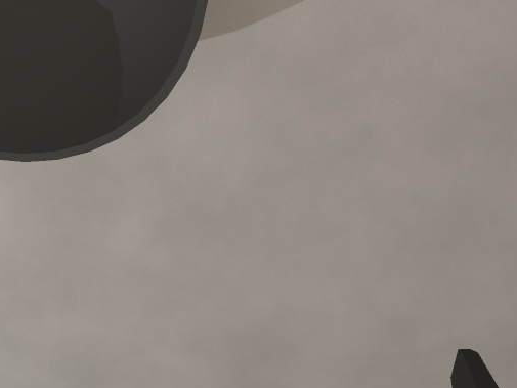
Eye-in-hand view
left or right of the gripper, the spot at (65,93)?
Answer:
Left.
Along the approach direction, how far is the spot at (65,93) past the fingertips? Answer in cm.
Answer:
Around 12.3 cm.
